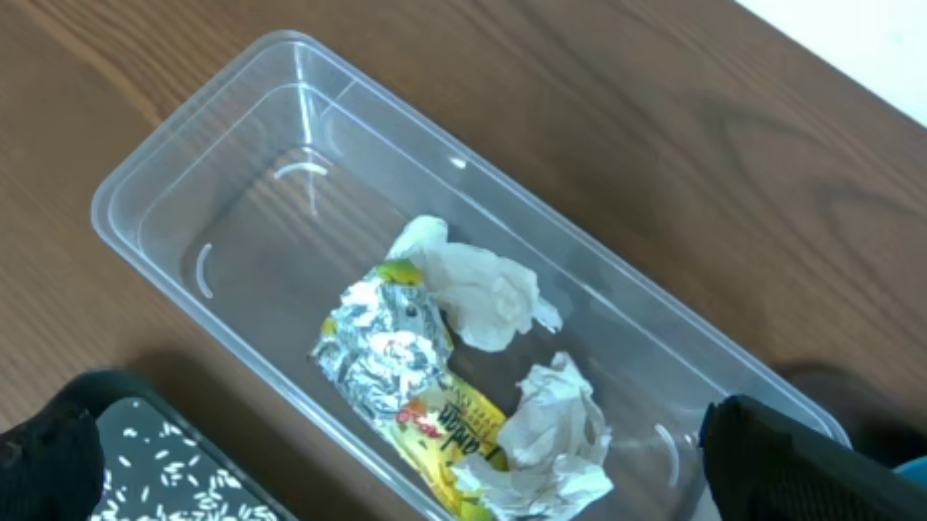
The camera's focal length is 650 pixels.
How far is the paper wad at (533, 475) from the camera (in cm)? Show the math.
True span ≈ 7.4 cm
Edge pixels: (500, 518), (591, 403)
Span in pixels = sqrt((591 - 500)^2 + (518 - 403)^2) = 147 px
Depth = focal length * true span / span in pixels = 650 * 7.4 / 147 = 32.7 cm
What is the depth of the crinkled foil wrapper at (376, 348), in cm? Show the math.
True span ≈ 6.5 cm
Edge pixels: (335, 384), (430, 303)
Span in pixels = sqrt((430 - 335)^2 + (384 - 303)^2) = 125 px
Depth = focal length * true span / span in pixels = 650 * 6.5 / 125 = 33.8 cm
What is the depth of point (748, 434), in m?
0.082
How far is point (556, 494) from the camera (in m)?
0.299
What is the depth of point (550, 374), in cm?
32.9
